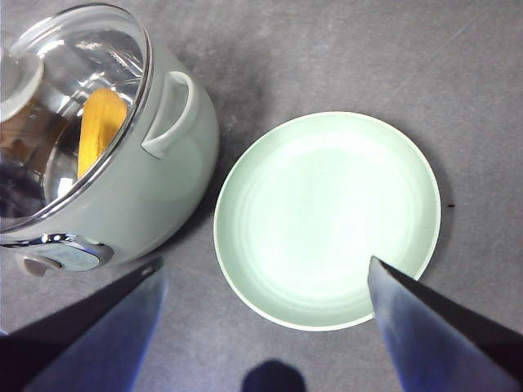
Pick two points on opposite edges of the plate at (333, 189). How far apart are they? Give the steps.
True size ~ 19.7 cm
Edges: (237, 293), (414, 144)
Size in pixels = sqrt((414 - 237)**2 + (293 - 144)**2) = 231 px
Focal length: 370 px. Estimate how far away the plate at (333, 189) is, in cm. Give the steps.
Distance from the camera = focal length * true size / size in pixels = 370 * 19.7 / 231 = 31.6 cm
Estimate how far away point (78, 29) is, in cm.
38.2
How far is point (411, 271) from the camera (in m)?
0.28
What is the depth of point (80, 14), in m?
0.37
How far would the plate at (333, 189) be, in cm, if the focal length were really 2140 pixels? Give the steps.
Distance from the camera = focal length * true size / size in pixels = 2140 * 19.7 / 231 = 182.5 cm
